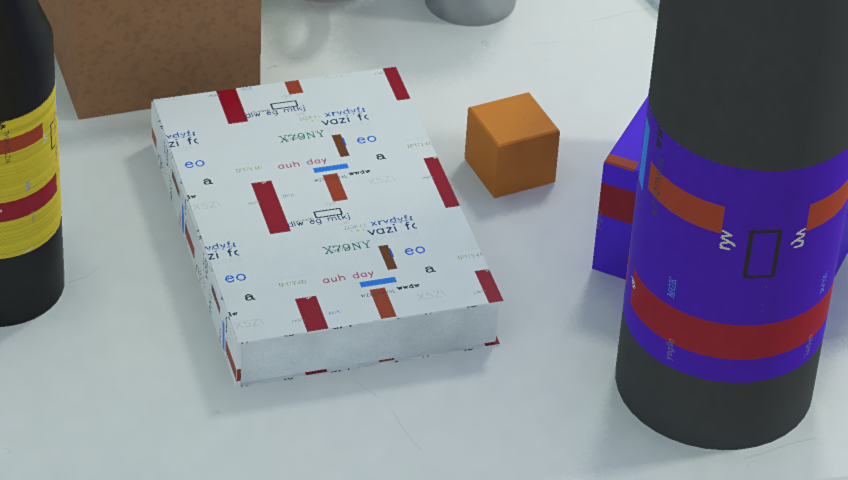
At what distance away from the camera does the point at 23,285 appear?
127.1 cm

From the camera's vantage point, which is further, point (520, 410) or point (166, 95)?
point (166, 95)

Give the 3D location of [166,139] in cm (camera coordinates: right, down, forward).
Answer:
(-12.1, -4.7, 134.9)

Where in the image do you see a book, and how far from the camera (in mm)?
(322,226), 1304 mm

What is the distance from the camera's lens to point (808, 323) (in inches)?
47.72

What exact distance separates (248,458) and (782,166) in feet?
0.864

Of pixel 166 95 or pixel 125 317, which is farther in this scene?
pixel 166 95

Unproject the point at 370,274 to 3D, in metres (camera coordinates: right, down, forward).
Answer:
(-0.024, 0.015, 1.280)

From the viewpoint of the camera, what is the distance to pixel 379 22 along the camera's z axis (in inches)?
57.95

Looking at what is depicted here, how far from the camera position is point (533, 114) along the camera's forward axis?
1365 mm

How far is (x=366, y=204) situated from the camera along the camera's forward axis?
1317 millimetres

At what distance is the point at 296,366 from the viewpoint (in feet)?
4.146

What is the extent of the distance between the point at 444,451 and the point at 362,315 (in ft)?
0.237

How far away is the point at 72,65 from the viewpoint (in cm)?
138.8

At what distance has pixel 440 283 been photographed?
127.8cm

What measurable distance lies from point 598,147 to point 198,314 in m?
0.229

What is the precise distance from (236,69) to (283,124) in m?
0.062

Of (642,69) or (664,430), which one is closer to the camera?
(664,430)
